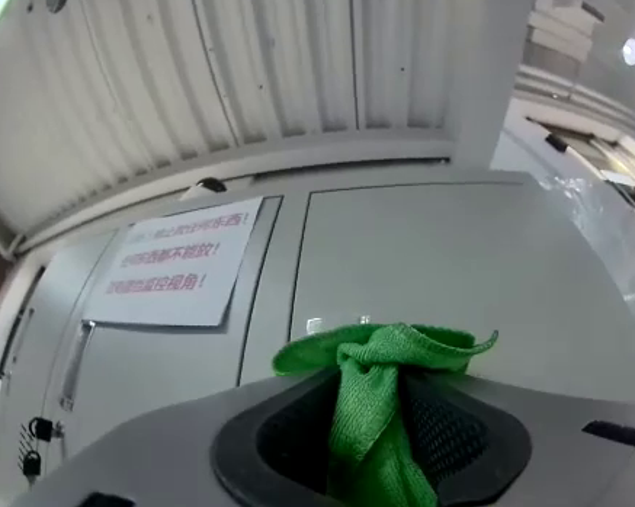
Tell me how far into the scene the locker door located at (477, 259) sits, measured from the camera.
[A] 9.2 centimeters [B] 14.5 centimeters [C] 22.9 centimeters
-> [B] 14.5 centimeters
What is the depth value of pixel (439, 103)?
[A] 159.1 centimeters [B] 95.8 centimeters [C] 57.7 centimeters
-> [B] 95.8 centimeters
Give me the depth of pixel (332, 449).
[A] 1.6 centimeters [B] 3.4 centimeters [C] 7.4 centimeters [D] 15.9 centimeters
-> [C] 7.4 centimeters
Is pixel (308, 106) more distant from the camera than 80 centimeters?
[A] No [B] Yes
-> [B] Yes
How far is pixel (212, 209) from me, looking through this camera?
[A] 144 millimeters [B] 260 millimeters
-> [B] 260 millimeters
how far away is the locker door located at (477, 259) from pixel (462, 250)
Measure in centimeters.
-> 1.4 centimeters
